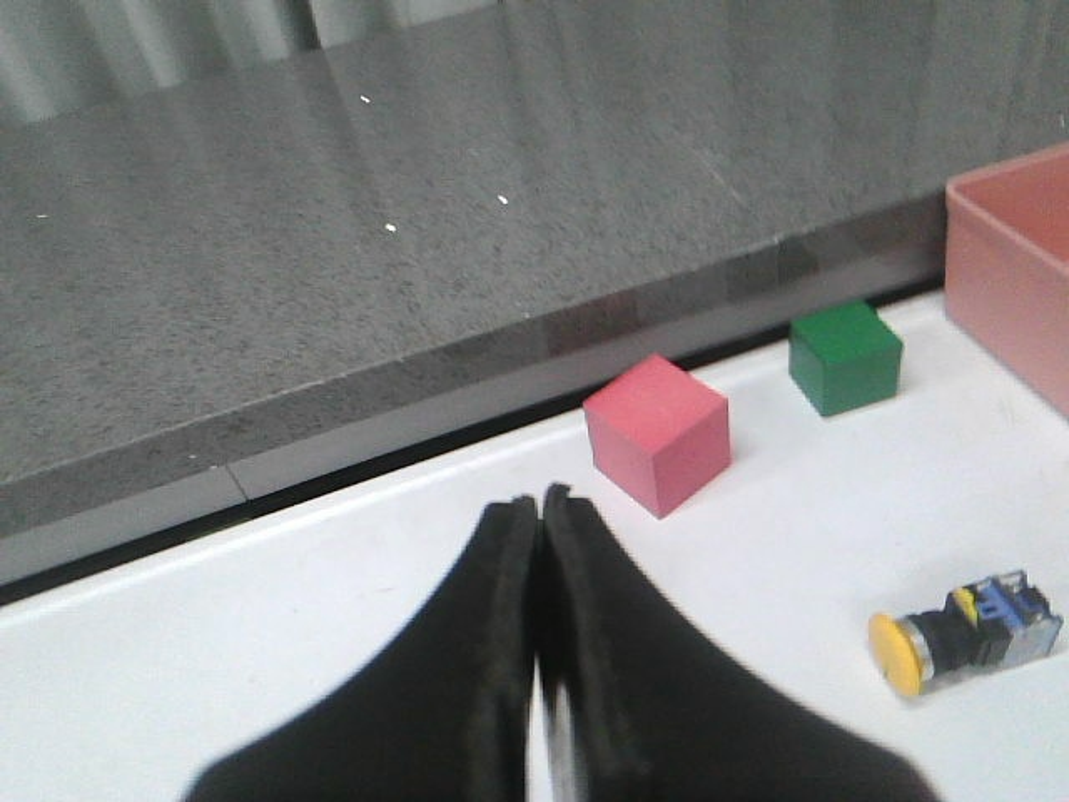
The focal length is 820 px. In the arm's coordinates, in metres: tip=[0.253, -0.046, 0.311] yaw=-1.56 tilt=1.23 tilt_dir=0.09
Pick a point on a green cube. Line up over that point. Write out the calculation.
Green cube: pixel (844, 350)
Where the gripper would land: below the picture
Gap right in the picture ≈ 0.142 m
Gap up in the picture ≈ 0.316 m
Picture right, in the arm's axes = (cos(yaw), sin(yaw)) = (cos(-1.56), sin(-1.56)) = (0.011, -1.000)
Picture up, in the arm's axes = (-sin(yaw), cos(yaw)) = (1.000, 0.011)
Move = gap right × picture right + gap up × picture up = 0.142 × (0.011, -1.000) + 0.316 × (1.000, 0.011) = (0.318, -0.139) m
New position = tip + move = (0.253, -0.046) + (0.318, -0.139) = (0.571, -0.185) m
Distance to move = √(0.318² + (-0.139)²) = 0.347 m
Lined up to begin with (within 0.02 m)? 0.347 ≥ 0.02, so no
